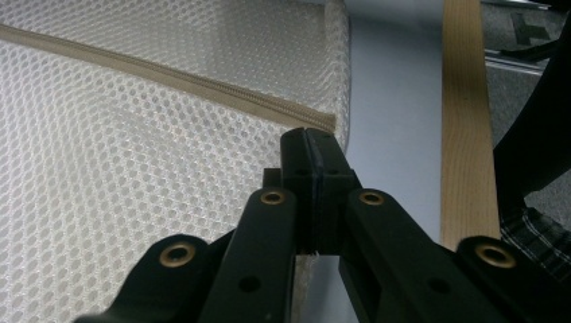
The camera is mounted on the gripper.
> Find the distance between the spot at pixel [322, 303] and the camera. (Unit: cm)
9.1 centimeters
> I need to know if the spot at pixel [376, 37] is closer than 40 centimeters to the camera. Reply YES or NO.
YES
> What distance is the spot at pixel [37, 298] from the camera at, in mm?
87 millimeters
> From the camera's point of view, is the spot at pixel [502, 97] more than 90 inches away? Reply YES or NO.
NO
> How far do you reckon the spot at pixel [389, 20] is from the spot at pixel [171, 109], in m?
0.128 meters
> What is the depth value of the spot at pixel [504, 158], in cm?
28.2 centimeters
